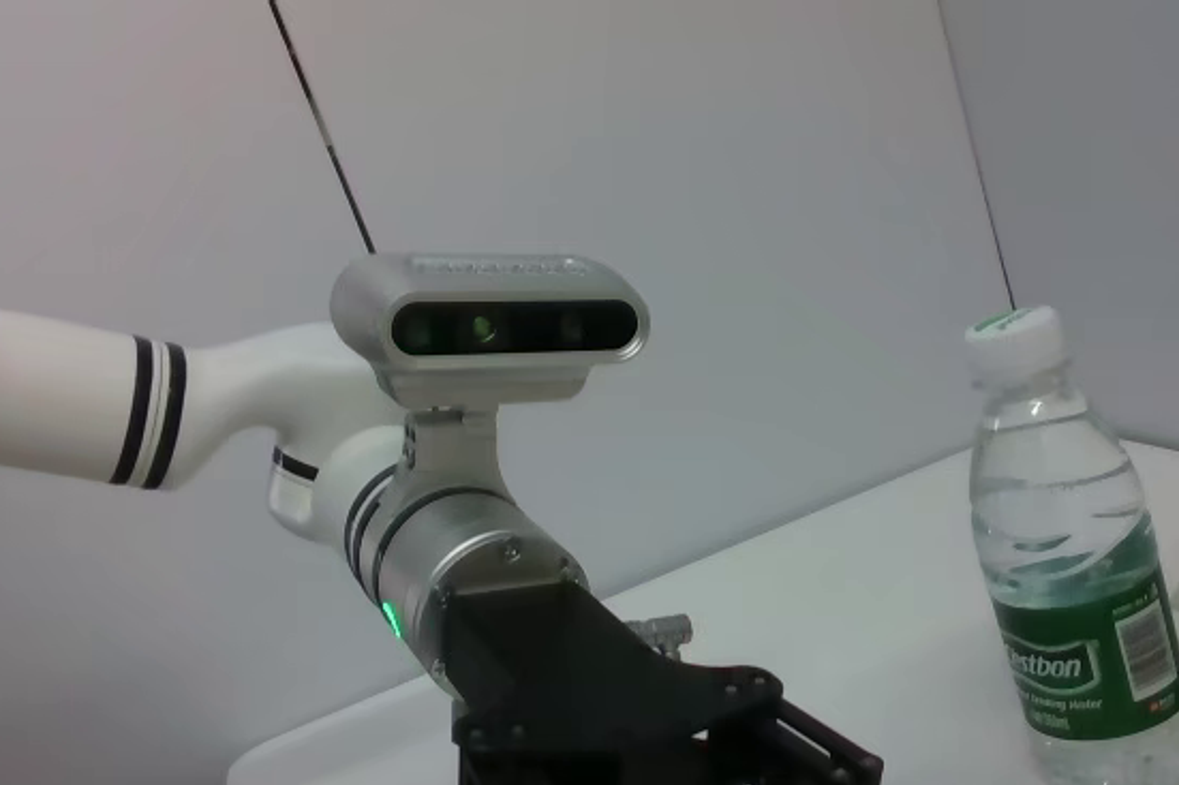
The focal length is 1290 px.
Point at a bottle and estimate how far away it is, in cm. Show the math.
Location: (1060, 514)
Opposite edges: (987, 579), (1154, 534)
Apparent size = sqrt((1154 - 987)**2 + (579 - 534)**2) = 173 px
True size ~ 5.7 cm
Depth = focal length * true size / apparent size = 1290 * 5.7 / 173 = 42.5 cm
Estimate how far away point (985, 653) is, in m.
0.623
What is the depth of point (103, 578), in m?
0.780
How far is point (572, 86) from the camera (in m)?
0.797
